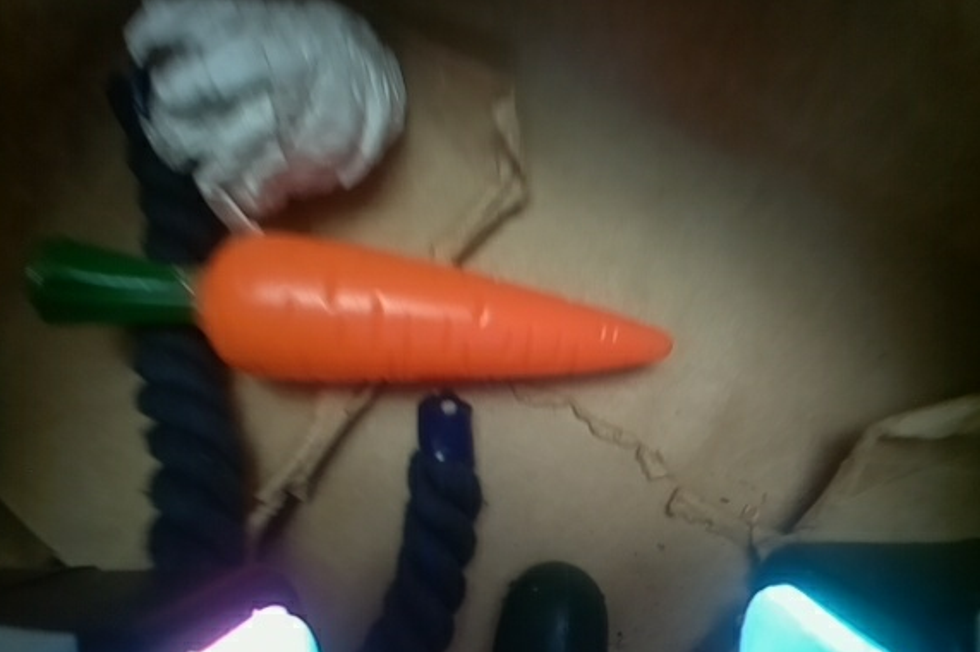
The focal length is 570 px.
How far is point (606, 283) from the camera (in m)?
0.150
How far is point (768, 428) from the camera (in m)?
0.149
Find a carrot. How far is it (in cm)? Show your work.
Pixel: (424, 326)
Edge pixels: (31, 263), (634, 369)
Size in pixels = √((634 − 31)² + (369 − 263)²) = 612 px
Actual size ≈ 14.0 cm
Distance = focal length × actual size ÷ size in pixels = 570 × 14.0 ÷ 612 = 13.0 cm
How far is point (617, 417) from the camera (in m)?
0.153
